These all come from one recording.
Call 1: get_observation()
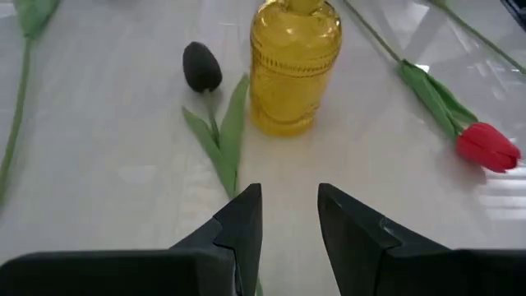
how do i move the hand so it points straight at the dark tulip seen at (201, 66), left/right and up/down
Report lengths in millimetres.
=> 70 left / 45 up
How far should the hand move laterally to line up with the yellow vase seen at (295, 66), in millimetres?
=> 10 right
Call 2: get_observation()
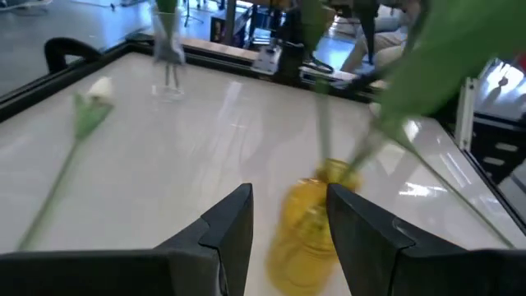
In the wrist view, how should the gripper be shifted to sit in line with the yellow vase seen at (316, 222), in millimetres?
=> 28 right / 62 down
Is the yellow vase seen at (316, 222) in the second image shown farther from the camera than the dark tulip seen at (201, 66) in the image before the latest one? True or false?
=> false
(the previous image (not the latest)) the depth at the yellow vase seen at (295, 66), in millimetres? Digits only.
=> 180
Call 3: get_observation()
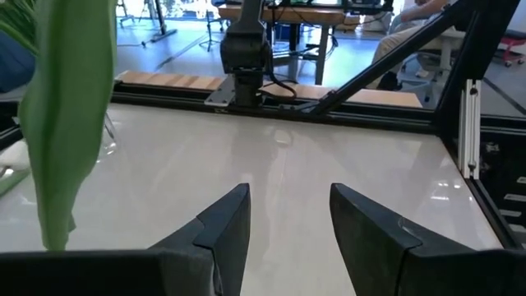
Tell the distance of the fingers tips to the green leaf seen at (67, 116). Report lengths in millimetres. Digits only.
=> 79
